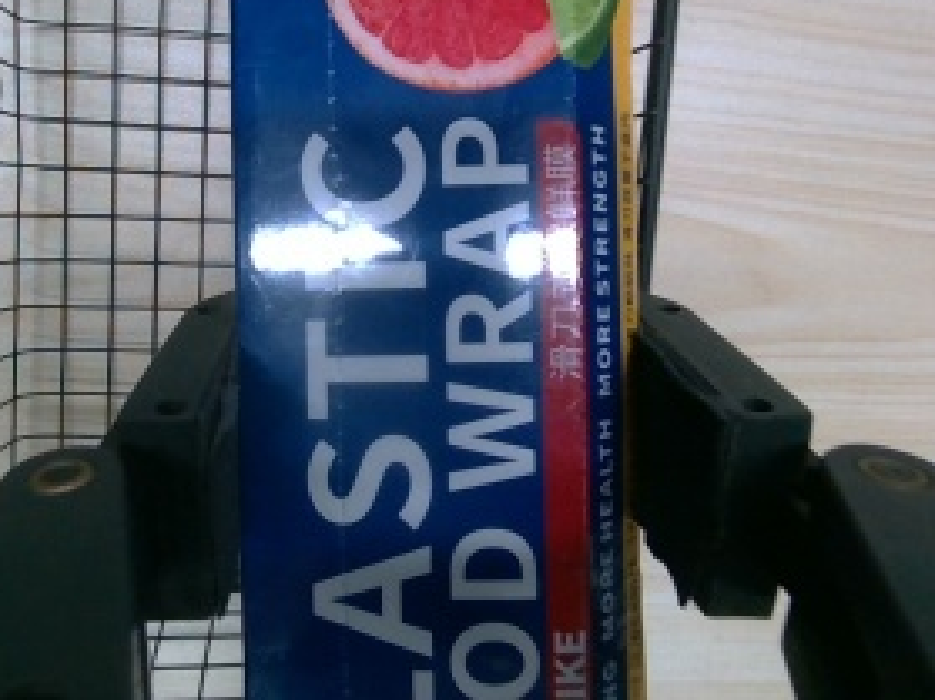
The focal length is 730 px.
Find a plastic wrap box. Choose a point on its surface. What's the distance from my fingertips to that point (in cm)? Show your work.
Where the fingertips would meet: at (424, 346), depth ≈ 11.4 cm
Plastic wrap box: at (430, 299), depth ≈ 7.2 cm
Ahead = object depth - fingertip depth = 7.2 - 11.4 = -4.2 cm
Right of the fingertips ≈ -0.3 cm
Down from the fingertips ≈ -0.7 cm
Straight-line distance = √(ahead² + right² + down²) = √((-4.2)² + (-0.3)² + (-0.7)²) = 4.3 cm
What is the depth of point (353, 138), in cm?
7.2
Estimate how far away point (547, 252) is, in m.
0.072
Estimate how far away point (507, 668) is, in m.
0.071
